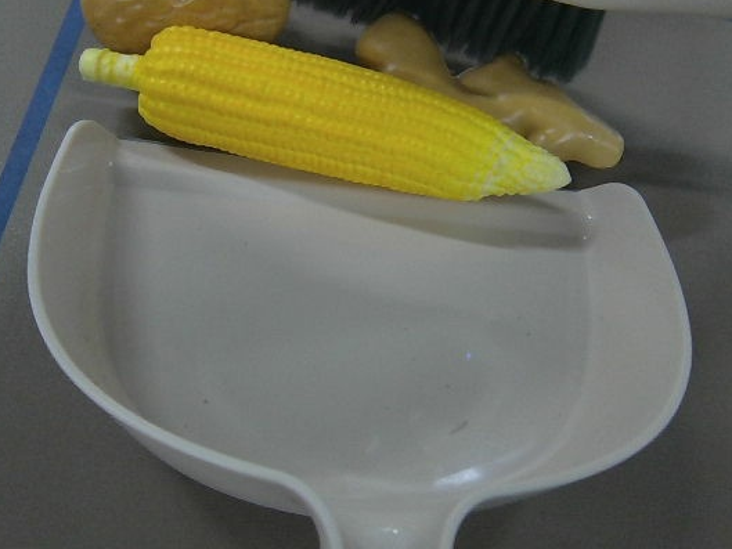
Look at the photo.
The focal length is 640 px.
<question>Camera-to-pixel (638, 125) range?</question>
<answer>13.2 in.</answer>
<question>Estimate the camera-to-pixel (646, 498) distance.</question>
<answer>10.2 in.</answer>
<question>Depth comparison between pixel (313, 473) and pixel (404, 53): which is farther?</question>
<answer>Pixel (404, 53).</answer>
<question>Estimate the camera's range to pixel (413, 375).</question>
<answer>9.9 in.</answer>
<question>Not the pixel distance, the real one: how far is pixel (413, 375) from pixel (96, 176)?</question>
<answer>6.0 in.</answer>
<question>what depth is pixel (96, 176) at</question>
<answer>10.3 in.</answer>
